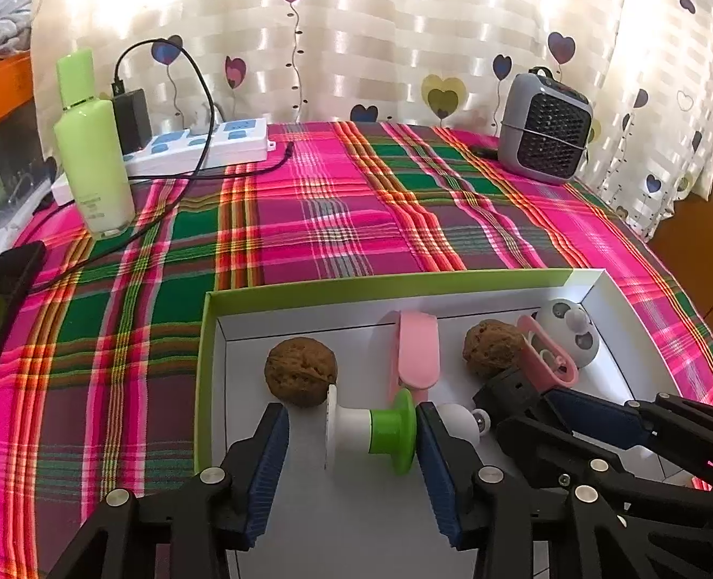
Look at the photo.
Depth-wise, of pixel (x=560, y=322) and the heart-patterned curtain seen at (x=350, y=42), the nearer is pixel (x=560, y=322).
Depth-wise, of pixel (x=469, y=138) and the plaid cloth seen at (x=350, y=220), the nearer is the plaid cloth seen at (x=350, y=220).
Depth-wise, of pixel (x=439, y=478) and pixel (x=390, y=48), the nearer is pixel (x=439, y=478).
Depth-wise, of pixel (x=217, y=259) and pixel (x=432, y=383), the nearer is pixel (x=432, y=383).
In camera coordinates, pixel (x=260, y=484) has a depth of 7.2 centimetres.
